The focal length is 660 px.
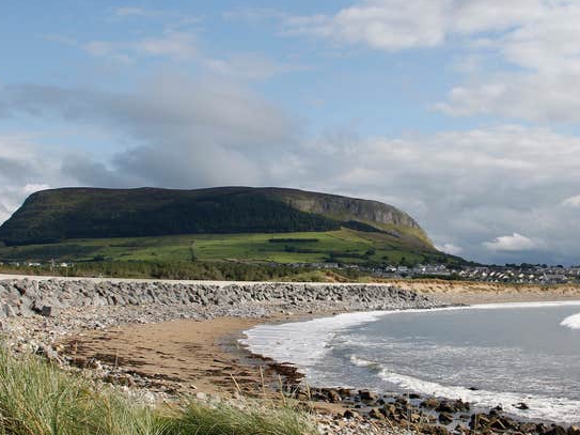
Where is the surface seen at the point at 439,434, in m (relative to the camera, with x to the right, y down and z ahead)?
(2.52, 3.66, 10.82)

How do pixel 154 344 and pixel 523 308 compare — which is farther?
pixel 523 308

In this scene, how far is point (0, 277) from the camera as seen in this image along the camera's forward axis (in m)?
39.8

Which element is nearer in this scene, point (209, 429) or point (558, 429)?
point (209, 429)

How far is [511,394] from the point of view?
15.5m

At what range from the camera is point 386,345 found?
87.9 feet

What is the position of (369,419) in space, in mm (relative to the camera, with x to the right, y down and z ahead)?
(1404, 3585, 11500)

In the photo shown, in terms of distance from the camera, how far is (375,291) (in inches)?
2751

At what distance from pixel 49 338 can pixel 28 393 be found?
16575mm

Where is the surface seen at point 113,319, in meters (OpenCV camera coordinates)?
(-8.26, 4.81, 31.93)

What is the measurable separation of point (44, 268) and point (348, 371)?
45039 millimetres

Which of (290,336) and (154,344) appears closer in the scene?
(154,344)

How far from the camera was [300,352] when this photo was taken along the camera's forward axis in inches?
947

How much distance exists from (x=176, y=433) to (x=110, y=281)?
4144cm

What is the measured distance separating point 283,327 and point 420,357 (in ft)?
44.0

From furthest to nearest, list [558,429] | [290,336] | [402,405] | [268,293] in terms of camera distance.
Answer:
[268,293]
[290,336]
[402,405]
[558,429]

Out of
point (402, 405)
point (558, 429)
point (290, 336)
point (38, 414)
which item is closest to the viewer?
point (38, 414)

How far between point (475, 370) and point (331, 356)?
530 centimetres

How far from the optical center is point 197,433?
7.33 meters

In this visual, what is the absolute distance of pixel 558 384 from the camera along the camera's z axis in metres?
17.0

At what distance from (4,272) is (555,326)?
3699 centimetres

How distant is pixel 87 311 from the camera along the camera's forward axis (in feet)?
112

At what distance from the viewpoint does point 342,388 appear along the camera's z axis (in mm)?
15708
